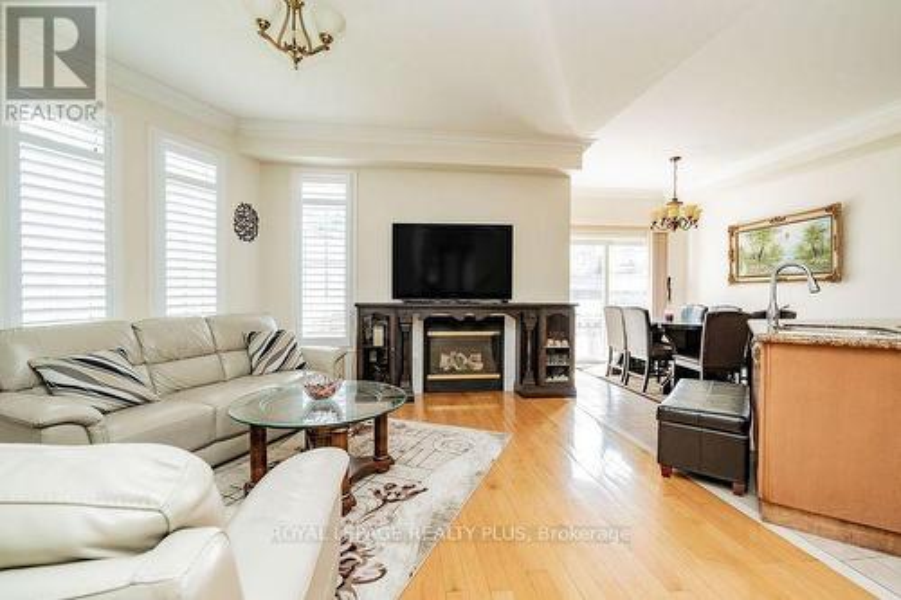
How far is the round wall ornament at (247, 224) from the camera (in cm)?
432.8
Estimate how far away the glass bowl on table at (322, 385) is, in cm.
252.5
